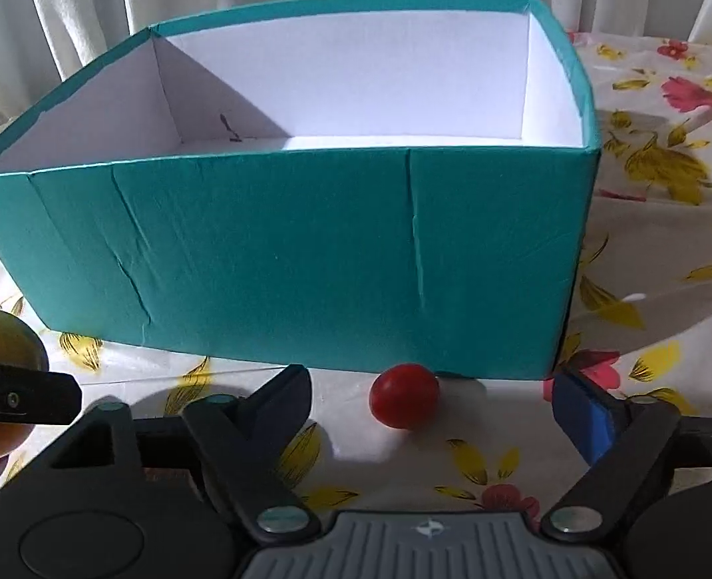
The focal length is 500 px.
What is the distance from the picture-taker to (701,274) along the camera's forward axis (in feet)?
0.71

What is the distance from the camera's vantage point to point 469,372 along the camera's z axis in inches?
7.87

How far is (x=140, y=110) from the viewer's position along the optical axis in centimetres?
33.5

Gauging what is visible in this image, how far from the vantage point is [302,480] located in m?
0.18

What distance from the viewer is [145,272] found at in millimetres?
191

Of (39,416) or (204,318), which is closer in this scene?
(39,416)

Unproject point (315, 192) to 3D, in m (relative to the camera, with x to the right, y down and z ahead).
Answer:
(-0.012, -0.029, 0.146)

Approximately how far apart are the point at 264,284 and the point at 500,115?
22.5cm

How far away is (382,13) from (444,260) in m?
0.21

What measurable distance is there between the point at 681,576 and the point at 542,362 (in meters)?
0.15

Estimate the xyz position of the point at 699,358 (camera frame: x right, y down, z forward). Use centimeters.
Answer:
(15.4, 3.5, 18.5)

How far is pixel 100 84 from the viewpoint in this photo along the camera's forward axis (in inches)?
11.28

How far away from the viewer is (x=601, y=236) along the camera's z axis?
249mm

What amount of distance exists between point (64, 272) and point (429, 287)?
17.1 centimetres

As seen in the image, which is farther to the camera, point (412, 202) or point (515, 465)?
point (515, 465)

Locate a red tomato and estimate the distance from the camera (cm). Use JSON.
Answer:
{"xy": [404, 395], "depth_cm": 18.2}

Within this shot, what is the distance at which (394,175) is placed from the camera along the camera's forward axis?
0.14m

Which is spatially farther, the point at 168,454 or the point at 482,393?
the point at 482,393
